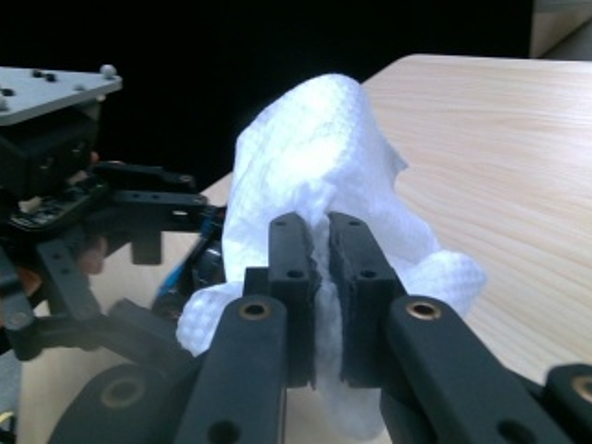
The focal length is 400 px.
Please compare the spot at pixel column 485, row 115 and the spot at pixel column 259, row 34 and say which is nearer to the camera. the spot at pixel column 485, row 115
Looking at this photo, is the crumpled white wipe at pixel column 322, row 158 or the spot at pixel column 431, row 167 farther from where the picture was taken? the spot at pixel column 431, row 167
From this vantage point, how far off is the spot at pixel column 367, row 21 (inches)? 35.3 in
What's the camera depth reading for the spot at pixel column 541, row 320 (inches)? 8.9 in
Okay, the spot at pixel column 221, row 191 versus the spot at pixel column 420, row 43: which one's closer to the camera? the spot at pixel column 221, row 191
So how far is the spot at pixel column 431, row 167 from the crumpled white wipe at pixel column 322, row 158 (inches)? 10.7 in
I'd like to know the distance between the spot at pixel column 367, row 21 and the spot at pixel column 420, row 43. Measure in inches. 7.3 in
